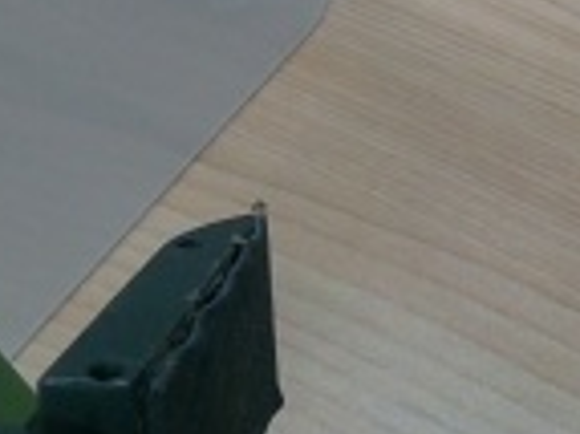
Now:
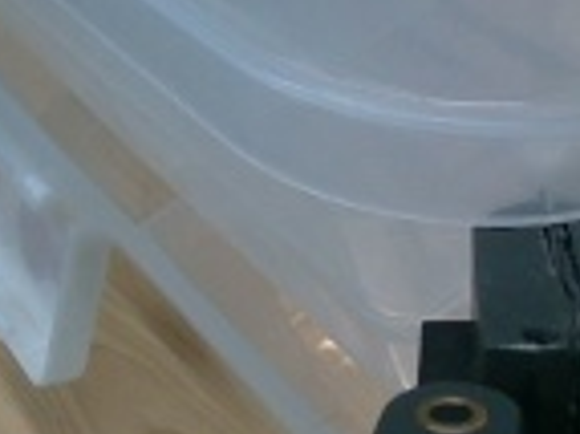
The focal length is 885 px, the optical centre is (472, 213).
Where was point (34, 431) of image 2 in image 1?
out of view
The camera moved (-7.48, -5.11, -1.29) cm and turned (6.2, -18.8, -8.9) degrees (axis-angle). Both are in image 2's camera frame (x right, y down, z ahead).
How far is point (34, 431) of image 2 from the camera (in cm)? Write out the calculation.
In image 1: out of view, so can't triangulate
Depth by eye ≈ 27.0 cm
